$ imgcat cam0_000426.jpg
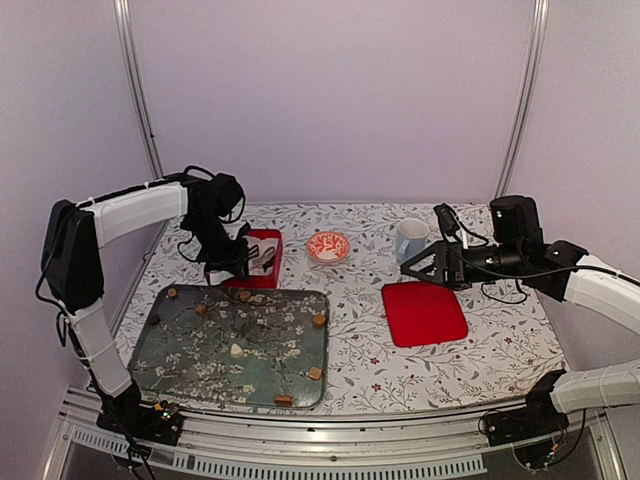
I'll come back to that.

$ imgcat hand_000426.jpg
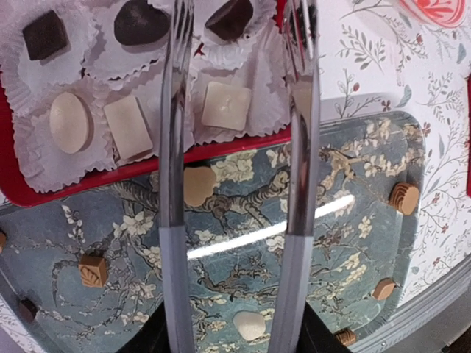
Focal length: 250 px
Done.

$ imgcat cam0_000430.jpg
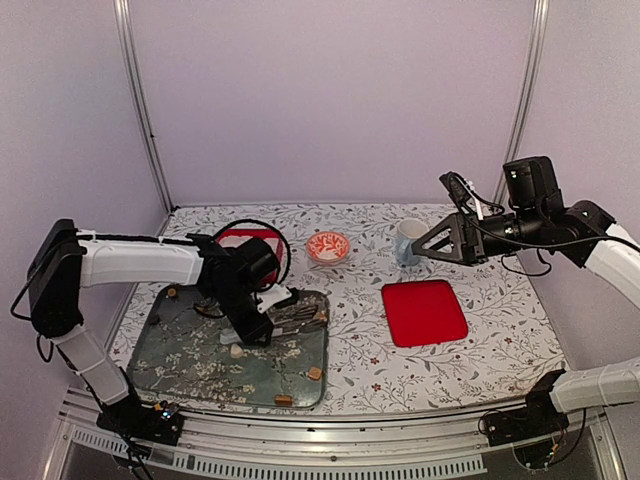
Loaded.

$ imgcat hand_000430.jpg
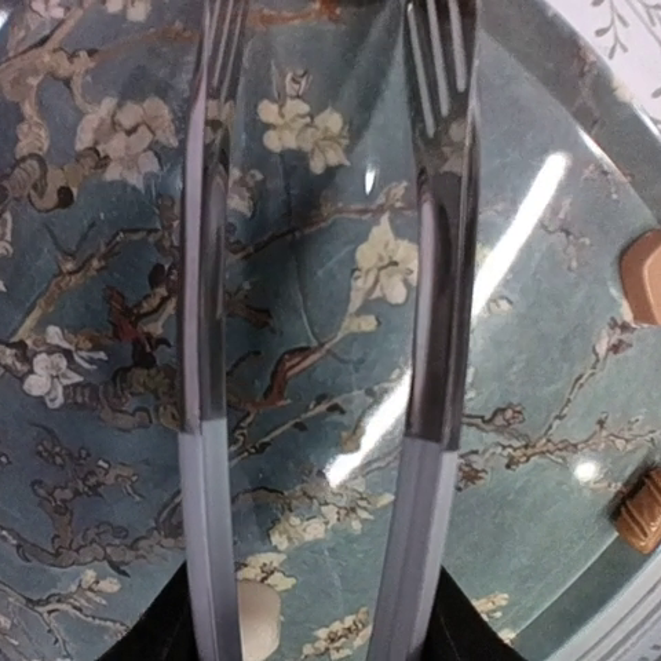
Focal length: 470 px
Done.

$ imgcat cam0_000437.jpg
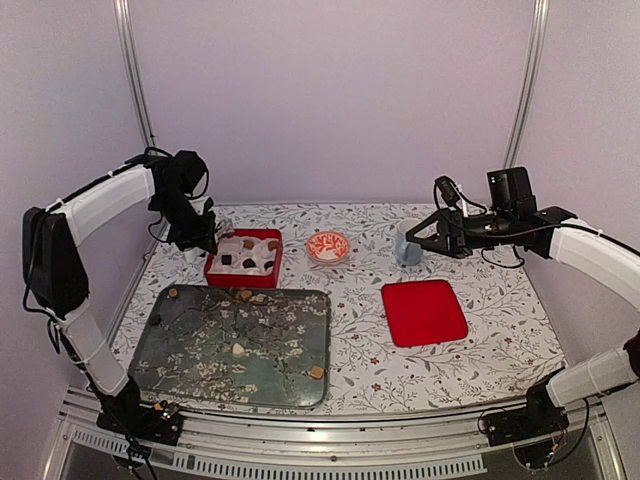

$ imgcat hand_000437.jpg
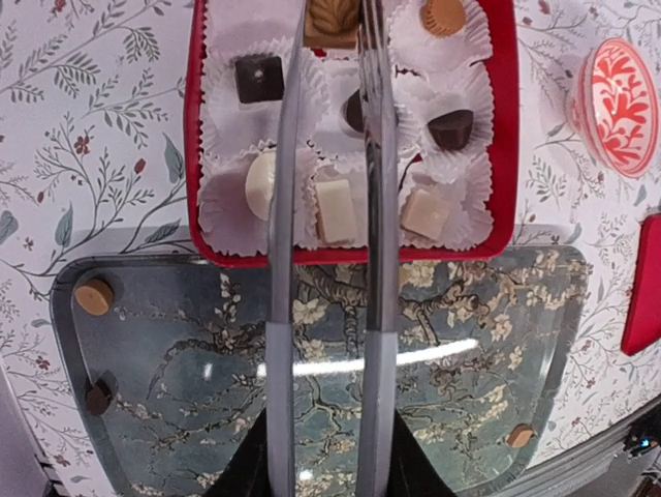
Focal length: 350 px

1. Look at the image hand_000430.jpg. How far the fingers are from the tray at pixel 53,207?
4.2 inches from the fingertips.
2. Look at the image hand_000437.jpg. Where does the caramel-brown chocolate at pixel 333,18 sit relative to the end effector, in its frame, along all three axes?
Estimate: 0.0 inches to the right, 4.3 inches up and 2.4 inches forward.
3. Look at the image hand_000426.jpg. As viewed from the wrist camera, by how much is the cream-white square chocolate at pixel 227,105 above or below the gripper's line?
Approximately 2.4 inches up.
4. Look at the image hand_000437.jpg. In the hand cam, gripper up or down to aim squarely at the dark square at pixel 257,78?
Go up.
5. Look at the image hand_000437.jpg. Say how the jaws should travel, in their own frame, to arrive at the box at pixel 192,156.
Move 2.8 inches to the left, 2.1 inches up and 4.4 inches forward.
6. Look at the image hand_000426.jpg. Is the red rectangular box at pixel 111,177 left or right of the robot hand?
Left, that's it.
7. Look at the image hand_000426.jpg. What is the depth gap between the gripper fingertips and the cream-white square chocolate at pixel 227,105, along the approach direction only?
Estimated 3.5 inches.
